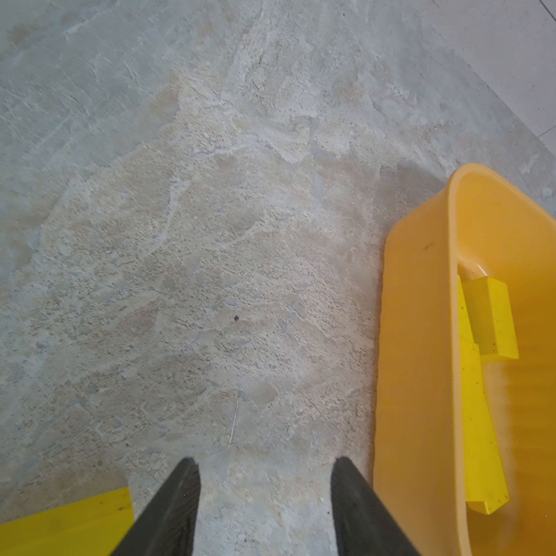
Is it true that the orange-yellow tub located at column 478, row 232 is anywhere but the left half of the image? Yes.
To centre the yellow block located at column 488, row 300 in the photo, should the yellow block located at column 488, row 300 be slid left or right, as seen from the camera? Left.
